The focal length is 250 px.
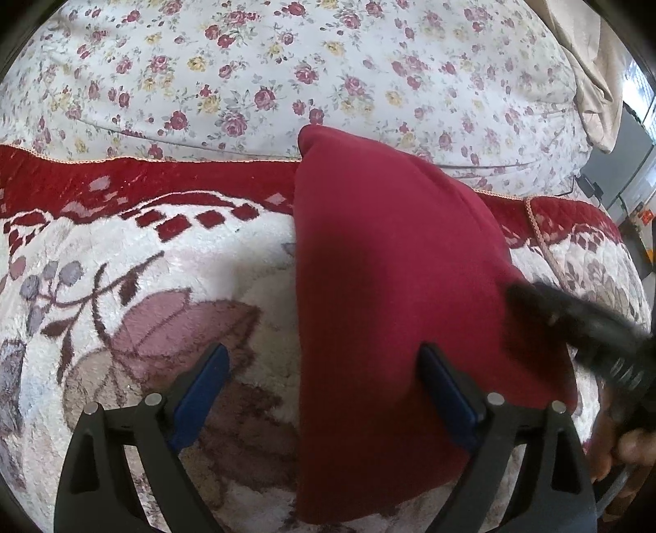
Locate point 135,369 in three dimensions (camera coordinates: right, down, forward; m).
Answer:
(-0.104, 0.052, 0.102)

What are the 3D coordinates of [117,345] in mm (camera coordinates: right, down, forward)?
(-121, 41, 106)

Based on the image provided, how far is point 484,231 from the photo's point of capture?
161 mm

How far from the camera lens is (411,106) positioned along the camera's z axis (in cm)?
27.6

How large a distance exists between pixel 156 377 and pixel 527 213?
57.6 centimetres

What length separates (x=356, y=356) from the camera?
99mm

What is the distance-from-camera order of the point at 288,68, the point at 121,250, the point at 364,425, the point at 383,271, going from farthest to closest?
the point at 288,68
the point at 121,250
the point at 383,271
the point at 364,425

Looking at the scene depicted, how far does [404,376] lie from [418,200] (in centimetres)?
11.4

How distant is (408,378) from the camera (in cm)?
9.7

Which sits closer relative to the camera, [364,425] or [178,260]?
[364,425]

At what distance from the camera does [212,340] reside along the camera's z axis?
12.6 centimetres

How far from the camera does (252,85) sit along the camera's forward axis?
0.228 meters

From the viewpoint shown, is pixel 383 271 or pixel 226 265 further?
pixel 226 265

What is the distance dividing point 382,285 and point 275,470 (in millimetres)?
104

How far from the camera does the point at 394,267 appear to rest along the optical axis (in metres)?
0.121

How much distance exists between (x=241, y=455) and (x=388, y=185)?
0.178 meters

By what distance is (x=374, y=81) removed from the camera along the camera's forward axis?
253 millimetres

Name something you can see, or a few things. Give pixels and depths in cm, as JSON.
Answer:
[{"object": "plush red-and-white blanket", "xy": [143, 266], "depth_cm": 14.4}, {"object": "dark red garment", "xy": [388, 286], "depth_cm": 11.5}]
